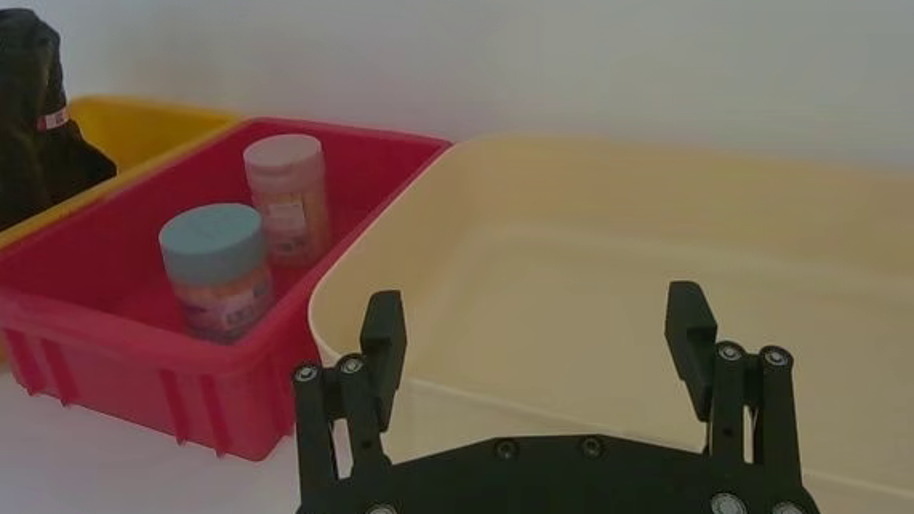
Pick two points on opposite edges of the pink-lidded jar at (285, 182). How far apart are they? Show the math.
True span ≈ 8.9 cm
Endpoints: (281, 135), (294, 265)
Span in pixels = √((294 - 281)² + (265 - 135)²) = 131 px
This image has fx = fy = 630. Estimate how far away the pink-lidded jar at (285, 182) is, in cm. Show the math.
Distance from the camera = focal length · true span / span in pixels = 630 · 8.9 / 131 = 42.8 cm
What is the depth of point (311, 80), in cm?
50.9
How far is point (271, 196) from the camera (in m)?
0.402
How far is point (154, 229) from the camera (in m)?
0.411
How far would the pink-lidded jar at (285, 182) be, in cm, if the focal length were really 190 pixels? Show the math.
Distance from the camera = focal length · true span / span in pixels = 190 · 8.9 / 131 = 12.9 cm
